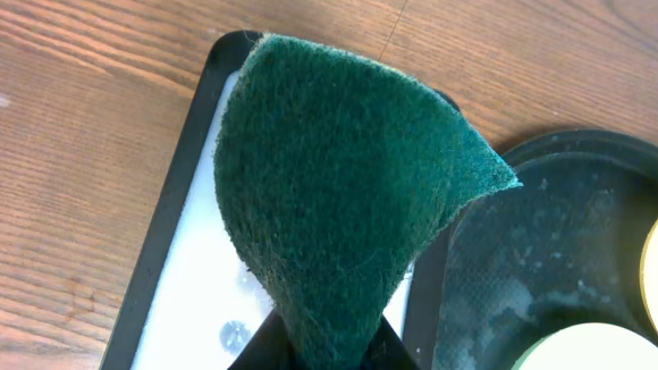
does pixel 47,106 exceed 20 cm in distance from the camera yes
